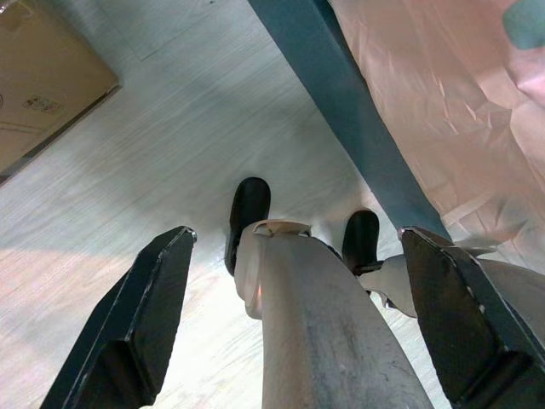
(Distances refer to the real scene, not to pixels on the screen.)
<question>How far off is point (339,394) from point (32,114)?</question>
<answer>Around 52.6 centimetres.</answer>
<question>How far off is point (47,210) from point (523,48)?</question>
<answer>Around 69.0 centimetres.</answer>
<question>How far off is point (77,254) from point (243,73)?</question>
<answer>Around 44.8 centimetres.</answer>
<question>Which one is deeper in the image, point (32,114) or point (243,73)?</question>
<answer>Point (243,73).</answer>
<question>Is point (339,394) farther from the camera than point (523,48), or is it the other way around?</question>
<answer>Point (523,48).</answer>
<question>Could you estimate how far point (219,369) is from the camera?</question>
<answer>Around 67.9 centimetres.</answer>
